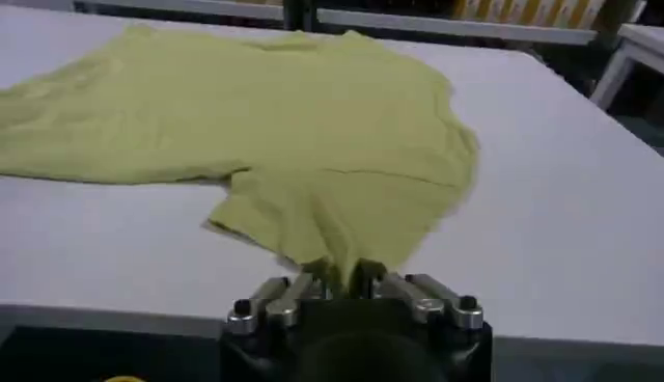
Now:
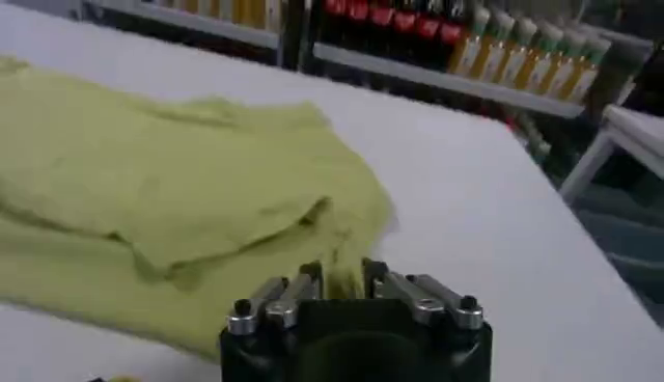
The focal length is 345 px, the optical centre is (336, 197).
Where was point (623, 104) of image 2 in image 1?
[637, 21]
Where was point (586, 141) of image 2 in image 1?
[601, 66]
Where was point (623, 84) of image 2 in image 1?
[634, 3]
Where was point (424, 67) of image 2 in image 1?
[429, 16]
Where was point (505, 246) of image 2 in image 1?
[561, 153]
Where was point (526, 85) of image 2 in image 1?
[533, 19]
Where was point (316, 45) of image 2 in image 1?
[319, 10]
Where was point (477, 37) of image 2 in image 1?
out of view
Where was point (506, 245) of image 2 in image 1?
[562, 153]
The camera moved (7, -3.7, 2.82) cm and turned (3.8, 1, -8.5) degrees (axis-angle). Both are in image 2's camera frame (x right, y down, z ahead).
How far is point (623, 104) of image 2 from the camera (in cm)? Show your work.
Match in image 1: (637, 21)
Lens distortion: small
Without the rotation = (637, 21) rotated by (-3.8, -1, 8.5) degrees = (639, 95)
Disparity in x = 639 - 623 = 16 px
Pixels from centre = 639 - 336 = 303 px
Depth = (focal length * move right - pixels from centre * move ahead) / disparity = (345 * 7 - 303 * 2.82) / 16 = (2415 - 854.46) / 16 = 1560.54 / 16 = 97.5 cm
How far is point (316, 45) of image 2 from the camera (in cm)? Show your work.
Match in image 1: (319, 10)
Lens distortion: small
Without the rotation = (319, 10) rotated by (-3.8, -1, 8.5) degrees = (339, 38)
Disparity in x = 339 - 316 = 23 px
Pixels from centre = 339 - 336 = 3 px
Depth = (focal length * move right - pixels from centre * move ahead) / disparity = (345 * 7 - 3 * 2.82) / 23 = (2415 - 8.46) / 23 = 2406.54 / 23 = 104.6 cm
